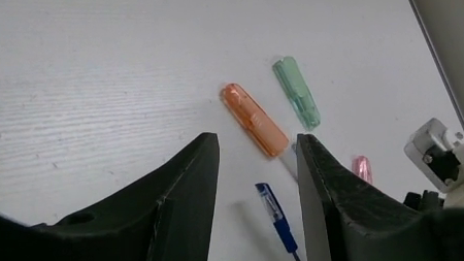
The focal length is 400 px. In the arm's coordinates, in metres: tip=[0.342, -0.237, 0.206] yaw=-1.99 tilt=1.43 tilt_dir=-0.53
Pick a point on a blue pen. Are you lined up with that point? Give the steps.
Blue pen: pixel (277, 221)
Where the gripper would land if it went straight down: (103, 226)
Offset right in the picture ≈ 0.157 m
Offset up in the picture ≈ 0.023 m
Picture right, in the arm's axes = (cos(yaw), sin(yaw)) = (cos(-1.99), sin(-1.99)) = (-0.407, -0.913)
Picture up, in the arm's axes = (-sin(yaw), cos(yaw)) = (0.913, -0.407)
Move = offset right × picture right + offset up × picture up = 0.157 × (-0.407, -0.913) + 0.023 × (0.913, -0.407) = (-0.043, -0.153) m
New position = tip + move = (0.342, -0.237) + (-0.043, -0.153) = (0.299, -0.390) m
Length of the move = √((-0.043)² + (-0.153)²) = 0.159 m
Lined up (within 0.02 m)? 0.159 ≥ 0.02, so no
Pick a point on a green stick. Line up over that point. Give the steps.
Green stick: pixel (297, 92)
Where the gripper would land if it went straight down: (103, 226)
Offset right in the picture ≈ 0.174 m
Offset up in the picture ≈ 0.161 m
Picture right, in the arm's axes = (cos(yaw), sin(yaw)) = (cos(-1.99), sin(-1.99)) = (-0.407, -0.913)
Picture up, in the arm's axes = (-sin(yaw), cos(yaw)) = (0.913, -0.407)
Move = offset right × picture right + offset up × picture up = 0.174 × (-0.407, -0.913) + 0.161 × (0.913, -0.407) = (0.076, -0.224) m
New position = tip + move = (0.342, -0.237) + (0.076, -0.224) = (0.418, -0.461) m
Length of the move = √(0.076² + (-0.224)²) = 0.237 m
Lined up before moving (within 0.02 m)? 0.237 ≥ 0.02, so no
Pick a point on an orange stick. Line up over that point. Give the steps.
Orange stick: pixel (254, 120)
Where the gripper would land if it went straight down: (103, 226)
Offset right in the picture ≈ 0.118 m
Offset up in the picture ≈ 0.112 m
Picture right, in the arm's axes = (cos(yaw), sin(yaw)) = (cos(-1.99), sin(-1.99)) = (-0.407, -0.913)
Picture up, in the arm's axes = (-sin(yaw), cos(yaw)) = (0.913, -0.407)
Move = offset right × picture right + offset up × picture up = 0.118 × (-0.407, -0.913) + 0.112 × (0.913, -0.407) = (0.054, -0.153) m
New position = tip + move = (0.342, -0.237) + (0.054, -0.153) = (0.396, -0.390) m
Length of the move = √(0.054² + (-0.153)²) = 0.162 m
Lined up before moving (within 0.02 m)? 0.162 ≥ 0.02, so no
